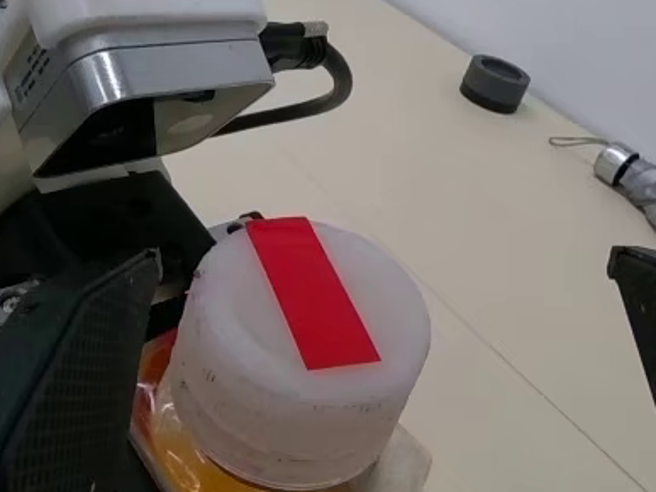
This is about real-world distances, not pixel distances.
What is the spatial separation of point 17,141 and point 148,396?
0.209ft

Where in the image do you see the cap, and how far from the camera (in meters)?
(304,343), 0.114 meters

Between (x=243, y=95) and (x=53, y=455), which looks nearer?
(x=53, y=455)

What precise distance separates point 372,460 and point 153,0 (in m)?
0.10

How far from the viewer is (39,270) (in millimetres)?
156

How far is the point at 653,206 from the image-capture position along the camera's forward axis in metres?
0.57

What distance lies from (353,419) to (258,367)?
1.9 cm

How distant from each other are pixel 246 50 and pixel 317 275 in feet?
0.17

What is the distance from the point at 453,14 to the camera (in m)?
0.81

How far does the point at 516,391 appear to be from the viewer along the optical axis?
36.5 centimetres

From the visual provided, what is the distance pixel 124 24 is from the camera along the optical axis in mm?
119

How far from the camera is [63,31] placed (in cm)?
11.4

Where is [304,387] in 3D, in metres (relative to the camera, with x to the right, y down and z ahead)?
(-0.004, 0.023, 0.110)

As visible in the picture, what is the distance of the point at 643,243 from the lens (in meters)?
0.55

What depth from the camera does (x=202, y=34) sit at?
0.427 feet

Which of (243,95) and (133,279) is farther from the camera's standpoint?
(243,95)

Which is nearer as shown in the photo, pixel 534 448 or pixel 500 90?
pixel 534 448

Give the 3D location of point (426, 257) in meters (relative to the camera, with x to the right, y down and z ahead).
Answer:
(0.063, 0.007, 0.436)
